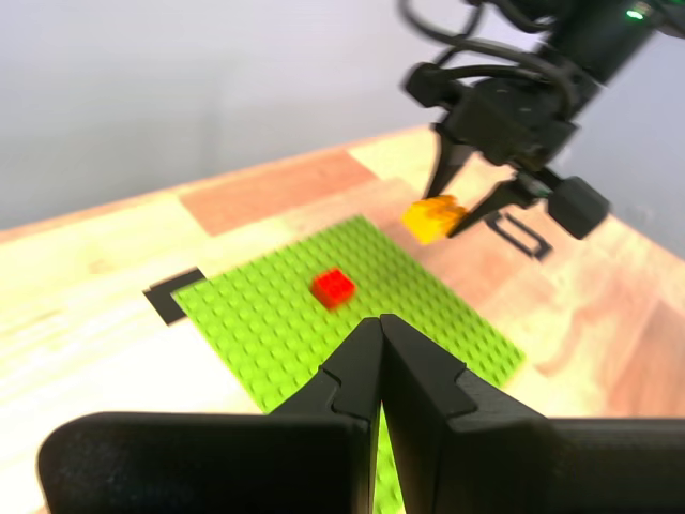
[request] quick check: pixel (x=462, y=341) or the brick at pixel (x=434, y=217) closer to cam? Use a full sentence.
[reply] Looking at pixel (x=462, y=341) and the brick at pixel (x=434, y=217), the camera sits closer to the brick at pixel (x=434, y=217).
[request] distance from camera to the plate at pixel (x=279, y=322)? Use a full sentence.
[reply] The camera is separated from the plate at pixel (x=279, y=322) by 38.7 centimetres.
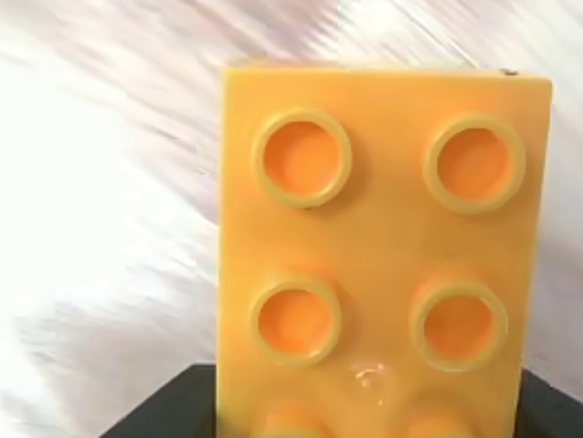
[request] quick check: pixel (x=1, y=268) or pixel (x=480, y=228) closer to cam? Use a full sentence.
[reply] Looking at pixel (x=1, y=268) and pixel (x=480, y=228), the camera sits closer to pixel (x=480, y=228).
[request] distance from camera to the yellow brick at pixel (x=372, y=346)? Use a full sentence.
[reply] The camera is separated from the yellow brick at pixel (x=372, y=346) by 9.2 centimetres.
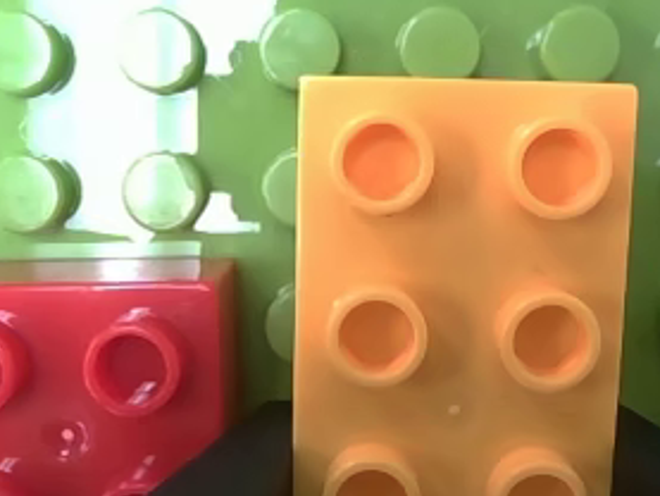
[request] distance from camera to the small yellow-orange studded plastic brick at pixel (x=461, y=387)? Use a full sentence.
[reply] The camera is separated from the small yellow-orange studded plastic brick at pixel (x=461, y=387) by 9.3 centimetres.
